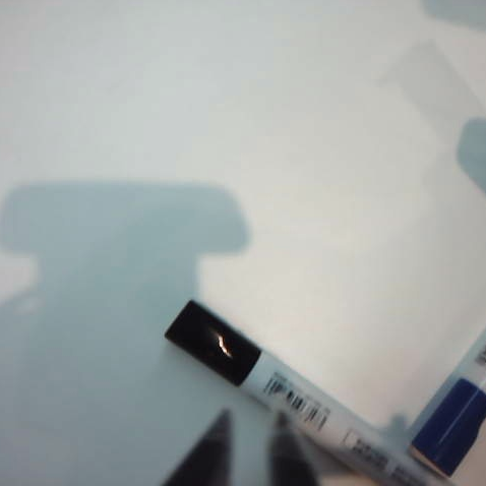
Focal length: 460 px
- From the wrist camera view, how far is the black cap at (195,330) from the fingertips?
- The distance separating the black cap at (195,330) from the fingertips is 0.066 meters.
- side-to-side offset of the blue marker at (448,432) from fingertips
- The left/right gap between the gripper fingers and the blue marker at (448,432) measures 0.062 meters to the right.
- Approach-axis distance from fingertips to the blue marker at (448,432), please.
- In the pointing direction, the distance still to close between the jaws and the blue marker at (448,432) is 0.047 meters.
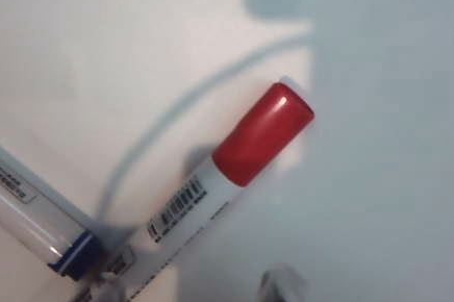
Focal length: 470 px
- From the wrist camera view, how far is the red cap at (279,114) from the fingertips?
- The distance separating the red cap at (279,114) from the fingertips is 0.055 meters.
